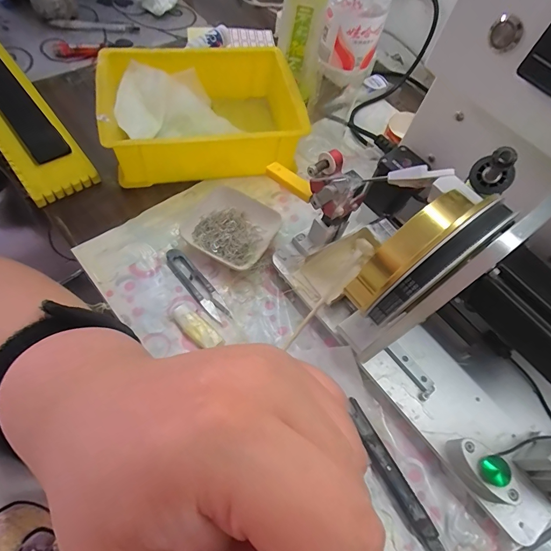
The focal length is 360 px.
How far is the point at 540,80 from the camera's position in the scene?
0.816 ft

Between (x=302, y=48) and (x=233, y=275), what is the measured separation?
0.330 m

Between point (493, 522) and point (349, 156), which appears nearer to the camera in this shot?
point (493, 522)

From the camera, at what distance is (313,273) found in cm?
39.1

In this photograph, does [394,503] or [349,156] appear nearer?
[394,503]

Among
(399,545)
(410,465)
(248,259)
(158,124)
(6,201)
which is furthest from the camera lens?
(6,201)

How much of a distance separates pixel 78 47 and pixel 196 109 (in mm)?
246

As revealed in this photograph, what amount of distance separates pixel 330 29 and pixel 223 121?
0.191 meters

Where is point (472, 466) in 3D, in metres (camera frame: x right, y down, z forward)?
(0.165, 0.161, 0.300)

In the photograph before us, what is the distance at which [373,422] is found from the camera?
34.4cm

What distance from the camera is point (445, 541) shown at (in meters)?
0.307

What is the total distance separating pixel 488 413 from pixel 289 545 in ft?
1.143

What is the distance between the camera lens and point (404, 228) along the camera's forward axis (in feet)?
0.761

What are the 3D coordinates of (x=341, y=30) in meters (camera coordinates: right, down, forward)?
(0.067, -0.248, 0.369)

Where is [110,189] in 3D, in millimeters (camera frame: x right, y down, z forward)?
(-208, -108, 444)

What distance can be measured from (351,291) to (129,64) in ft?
1.400

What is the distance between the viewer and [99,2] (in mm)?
637

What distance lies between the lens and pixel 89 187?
17.24 inches

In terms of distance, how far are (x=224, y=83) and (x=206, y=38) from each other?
0.388 ft

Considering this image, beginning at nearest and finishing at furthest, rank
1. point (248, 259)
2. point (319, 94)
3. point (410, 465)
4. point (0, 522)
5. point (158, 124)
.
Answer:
point (0, 522) → point (410, 465) → point (248, 259) → point (158, 124) → point (319, 94)

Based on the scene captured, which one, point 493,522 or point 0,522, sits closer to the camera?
point 0,522

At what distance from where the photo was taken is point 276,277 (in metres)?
0.407

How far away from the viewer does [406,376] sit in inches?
13.91
